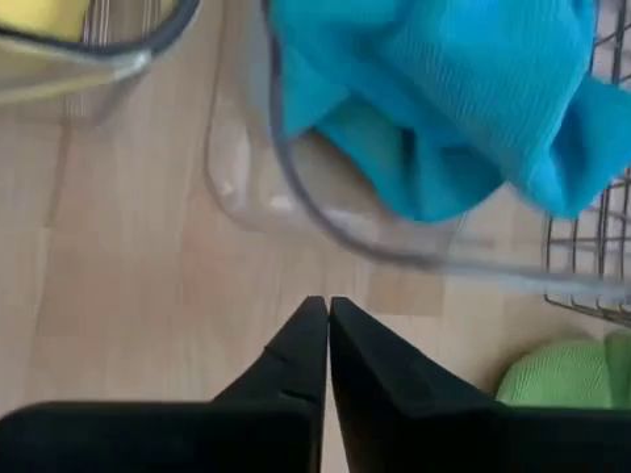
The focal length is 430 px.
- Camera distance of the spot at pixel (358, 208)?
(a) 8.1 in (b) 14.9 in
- a
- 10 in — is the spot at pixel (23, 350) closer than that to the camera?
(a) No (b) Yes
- b
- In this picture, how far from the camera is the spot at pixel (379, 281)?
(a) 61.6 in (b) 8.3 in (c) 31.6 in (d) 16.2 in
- b
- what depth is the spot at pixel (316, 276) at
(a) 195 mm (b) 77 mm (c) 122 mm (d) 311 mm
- a
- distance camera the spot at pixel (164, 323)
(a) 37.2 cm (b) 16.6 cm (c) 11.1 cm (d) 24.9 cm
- b
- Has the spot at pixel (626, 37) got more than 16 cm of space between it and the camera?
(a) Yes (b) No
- a
